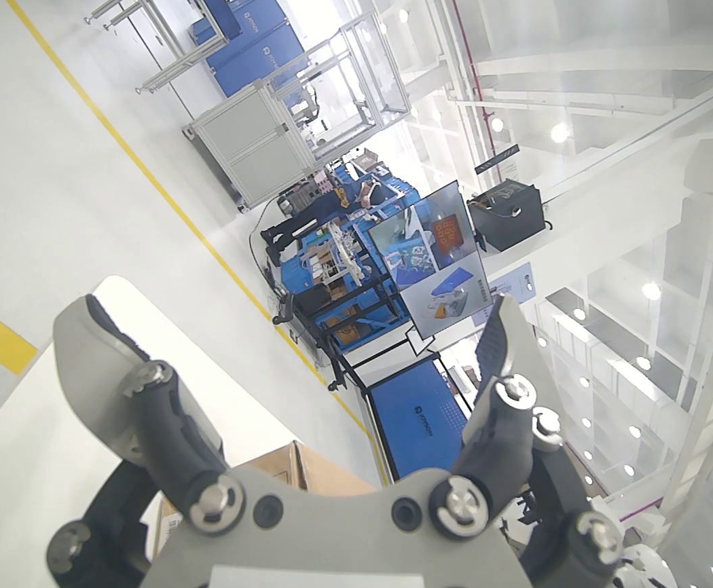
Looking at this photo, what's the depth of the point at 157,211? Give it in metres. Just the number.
1.74
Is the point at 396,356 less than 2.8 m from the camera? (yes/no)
no
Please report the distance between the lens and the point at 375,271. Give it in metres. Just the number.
3.42
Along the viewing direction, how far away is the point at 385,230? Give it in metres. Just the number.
2.56
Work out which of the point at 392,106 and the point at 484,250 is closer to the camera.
point at 392,106
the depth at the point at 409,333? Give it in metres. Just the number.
3.57
